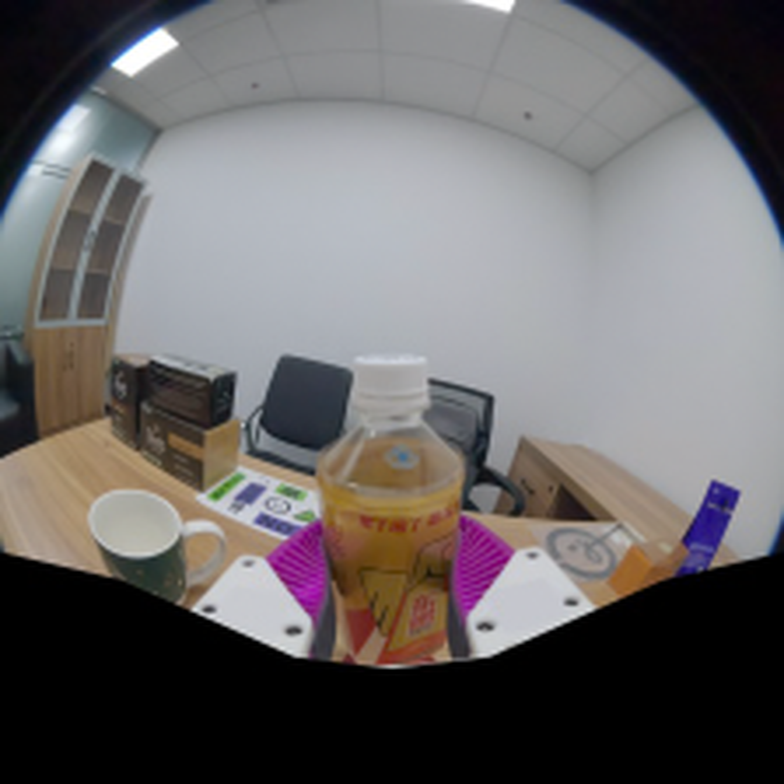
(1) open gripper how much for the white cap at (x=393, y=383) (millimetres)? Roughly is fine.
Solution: 25 mm
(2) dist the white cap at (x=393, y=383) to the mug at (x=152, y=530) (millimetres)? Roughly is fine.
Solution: 272 mm
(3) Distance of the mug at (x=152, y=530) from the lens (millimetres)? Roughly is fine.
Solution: 187 mm
